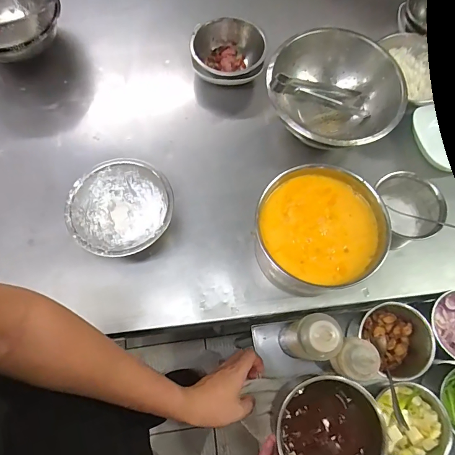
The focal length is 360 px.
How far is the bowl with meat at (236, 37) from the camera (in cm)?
73.8
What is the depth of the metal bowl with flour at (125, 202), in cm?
61.8
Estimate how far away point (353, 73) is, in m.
0.60
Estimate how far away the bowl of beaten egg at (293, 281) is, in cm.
58.5
